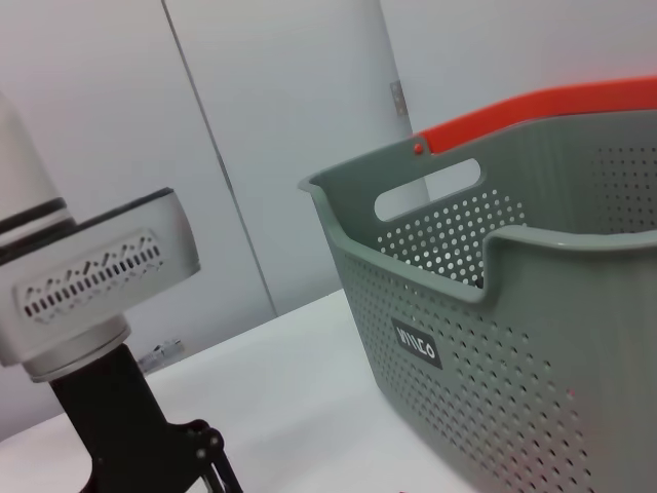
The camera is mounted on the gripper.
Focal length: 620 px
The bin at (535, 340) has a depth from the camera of 0.260 m.
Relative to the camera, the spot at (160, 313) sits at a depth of 0.771 m.
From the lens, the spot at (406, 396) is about 0.445 m away.
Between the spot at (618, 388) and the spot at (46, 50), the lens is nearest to the spot at (618, 388).
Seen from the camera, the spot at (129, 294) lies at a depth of 0.310 m.
